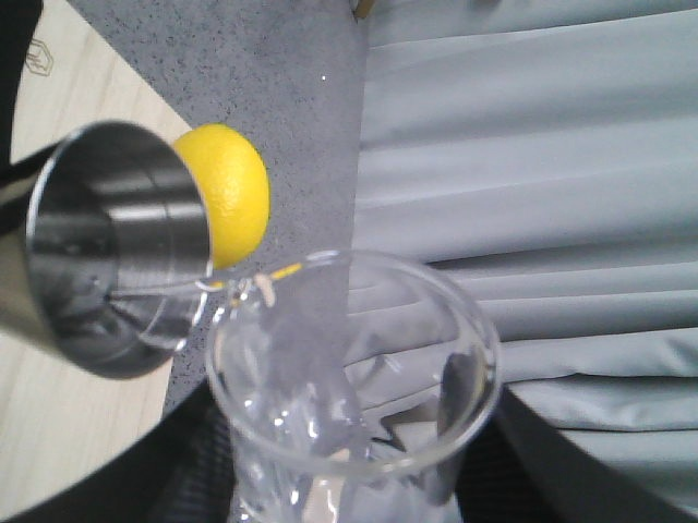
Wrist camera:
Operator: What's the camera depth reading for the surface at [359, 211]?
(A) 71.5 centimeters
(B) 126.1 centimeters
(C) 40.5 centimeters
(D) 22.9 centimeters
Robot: A
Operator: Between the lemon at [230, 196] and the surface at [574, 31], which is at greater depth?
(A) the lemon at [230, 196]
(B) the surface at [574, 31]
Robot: B
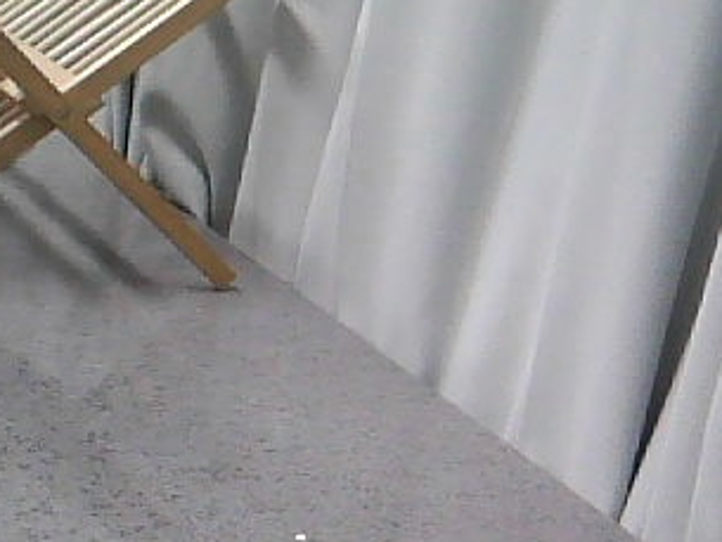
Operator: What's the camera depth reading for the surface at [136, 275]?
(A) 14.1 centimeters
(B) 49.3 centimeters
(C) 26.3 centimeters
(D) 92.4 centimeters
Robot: D
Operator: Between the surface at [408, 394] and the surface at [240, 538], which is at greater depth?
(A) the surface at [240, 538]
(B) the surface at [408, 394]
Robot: B
